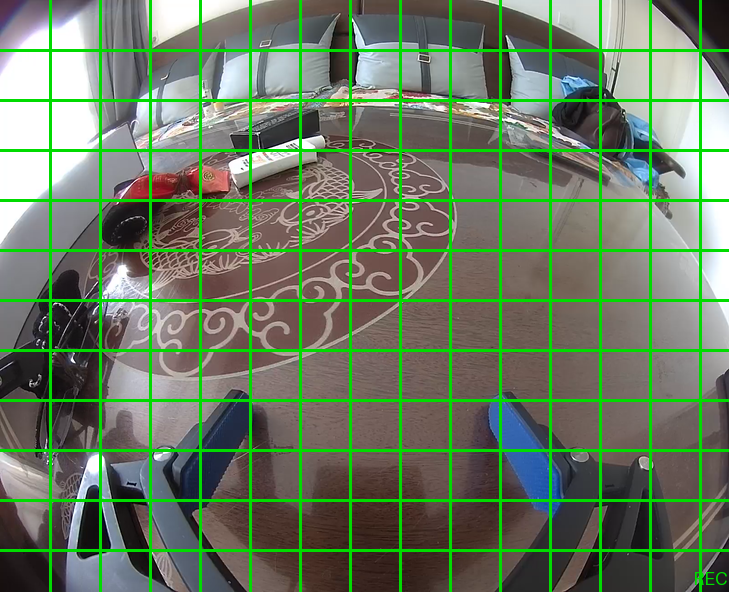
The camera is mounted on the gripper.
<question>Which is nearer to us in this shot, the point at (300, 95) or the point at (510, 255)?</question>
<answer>The point at (510, 255).</answer>
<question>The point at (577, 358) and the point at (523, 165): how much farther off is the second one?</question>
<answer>5.9 inches.</answer>
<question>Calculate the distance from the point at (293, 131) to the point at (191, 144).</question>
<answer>10.0 inches.</answer>
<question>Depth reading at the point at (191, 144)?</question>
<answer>14.1 inches.</answer>
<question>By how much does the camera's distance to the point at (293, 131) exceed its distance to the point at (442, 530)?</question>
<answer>7.7 inches.</answer>
